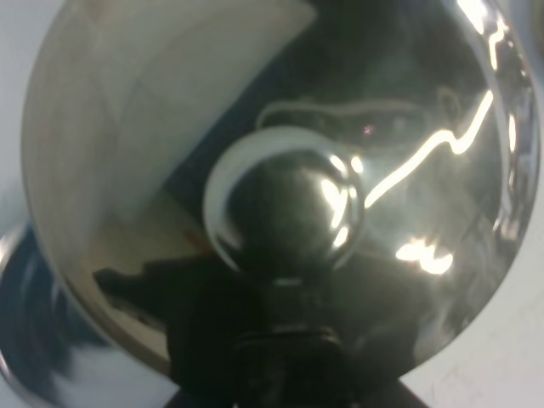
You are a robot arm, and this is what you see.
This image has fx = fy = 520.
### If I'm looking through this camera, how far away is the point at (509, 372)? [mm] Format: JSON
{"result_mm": 257}

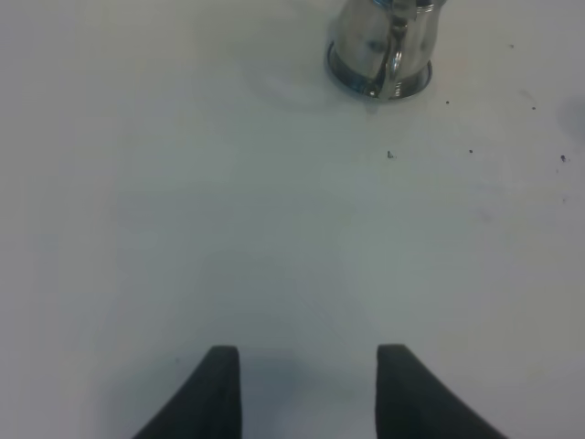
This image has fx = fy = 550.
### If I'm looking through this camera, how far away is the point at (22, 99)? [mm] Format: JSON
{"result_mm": 453}

